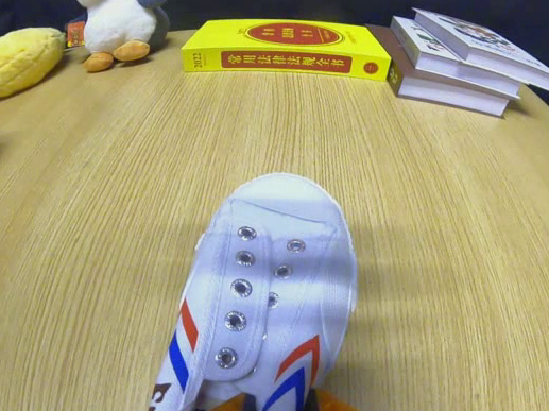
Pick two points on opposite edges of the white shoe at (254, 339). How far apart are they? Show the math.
Physical span: about 7.0 cm
Edge pixels: (177, 316), (333, 364)
Span in pixels = sqrt((333 - 177)^2 + (364 - 316)^2) = 163 px
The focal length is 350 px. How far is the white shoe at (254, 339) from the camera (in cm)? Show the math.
Distance = focal length * physical span / span in pixels = 350 * 7.0 / 163 = 15.0 cm
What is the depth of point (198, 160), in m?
0.262
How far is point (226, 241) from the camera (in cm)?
15.8
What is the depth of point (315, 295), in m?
0.150
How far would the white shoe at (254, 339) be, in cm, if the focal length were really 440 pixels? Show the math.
Distance = focal length * physical span / span in pixels = 440 * 7.0 / 163 = 18.9 cm
